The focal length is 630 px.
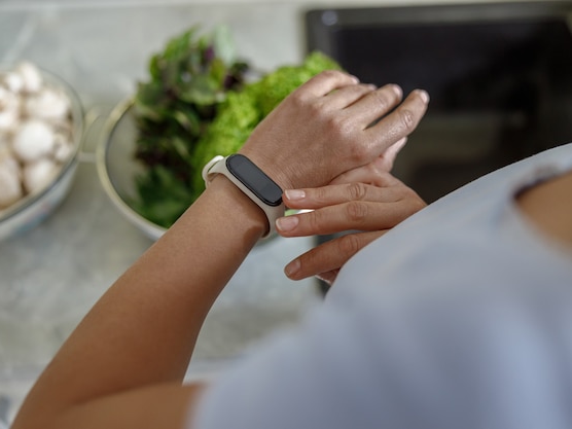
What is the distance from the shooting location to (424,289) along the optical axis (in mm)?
314

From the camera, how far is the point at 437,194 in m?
1.10

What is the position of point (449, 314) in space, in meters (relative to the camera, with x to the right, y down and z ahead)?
(0.08, 0.05, 0.30)

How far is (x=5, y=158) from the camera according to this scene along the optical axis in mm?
833

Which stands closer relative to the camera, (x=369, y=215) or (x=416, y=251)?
(x=416, y=251)

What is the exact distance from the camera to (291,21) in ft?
3.69

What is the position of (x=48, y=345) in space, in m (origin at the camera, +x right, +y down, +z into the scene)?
(-0.29, 0.16, 0.78)

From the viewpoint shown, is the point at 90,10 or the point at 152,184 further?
the point at 90,10

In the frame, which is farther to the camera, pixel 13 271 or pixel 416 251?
pixel 13 271

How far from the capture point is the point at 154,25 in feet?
3.75

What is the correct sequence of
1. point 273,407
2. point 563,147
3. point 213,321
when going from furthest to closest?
point 213,321
point 563,147
point 273,407

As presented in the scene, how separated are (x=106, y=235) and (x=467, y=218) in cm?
64

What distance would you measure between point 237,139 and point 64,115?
0.95 feet

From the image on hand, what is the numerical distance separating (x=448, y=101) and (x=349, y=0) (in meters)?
0.26

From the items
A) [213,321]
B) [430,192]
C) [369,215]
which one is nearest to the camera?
[369,215]

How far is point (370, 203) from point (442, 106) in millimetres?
648

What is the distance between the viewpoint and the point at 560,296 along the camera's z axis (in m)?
0.30

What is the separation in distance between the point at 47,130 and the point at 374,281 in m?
0.65

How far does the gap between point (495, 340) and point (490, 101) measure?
3.14 feet

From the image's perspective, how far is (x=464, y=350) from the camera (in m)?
0.30

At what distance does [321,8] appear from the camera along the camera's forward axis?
1.12 meters

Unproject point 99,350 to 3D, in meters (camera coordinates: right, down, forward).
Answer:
(-0.14, 0.10, 0.47)

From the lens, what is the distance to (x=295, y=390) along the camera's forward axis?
1.07 ft
